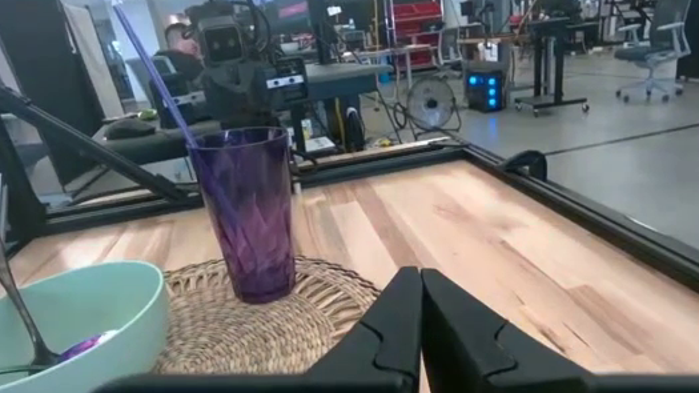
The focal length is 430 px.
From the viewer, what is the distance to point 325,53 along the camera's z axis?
116.4 centimetres

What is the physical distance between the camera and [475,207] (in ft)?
1.863

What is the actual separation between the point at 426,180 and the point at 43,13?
377.0 cm

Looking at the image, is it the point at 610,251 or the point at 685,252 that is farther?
the point at 610,251

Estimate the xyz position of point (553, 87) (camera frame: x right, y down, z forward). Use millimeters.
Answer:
(2365, -1266, 4834)

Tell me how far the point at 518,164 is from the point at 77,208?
71.4 centimetres

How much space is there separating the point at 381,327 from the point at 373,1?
5.185m

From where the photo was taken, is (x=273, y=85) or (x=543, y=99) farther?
(x=543, y=99)

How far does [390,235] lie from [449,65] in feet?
16.588

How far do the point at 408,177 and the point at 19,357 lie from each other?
1.780ft

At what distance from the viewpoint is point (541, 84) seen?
15.352 ft

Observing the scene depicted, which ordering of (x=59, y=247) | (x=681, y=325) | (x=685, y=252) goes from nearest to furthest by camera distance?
(x=681, y=325) → (x=685, y=252) → (x=59, y=247)

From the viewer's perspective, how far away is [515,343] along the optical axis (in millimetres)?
64

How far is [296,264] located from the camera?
1.587 ft

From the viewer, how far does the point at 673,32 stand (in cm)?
446.8

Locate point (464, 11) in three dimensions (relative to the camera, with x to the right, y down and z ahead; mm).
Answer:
(1331, -2137, 4926)

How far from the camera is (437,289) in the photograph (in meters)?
0.088

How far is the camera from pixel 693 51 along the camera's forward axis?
4.769 m

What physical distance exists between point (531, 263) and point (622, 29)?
6.123 metres

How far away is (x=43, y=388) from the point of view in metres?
0.246

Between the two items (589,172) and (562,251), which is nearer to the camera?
(562,251)

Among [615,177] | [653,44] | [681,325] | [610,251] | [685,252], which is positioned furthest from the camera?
[653,44]

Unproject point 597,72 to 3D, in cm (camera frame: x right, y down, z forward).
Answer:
(350.7, -175.4, 584.7)
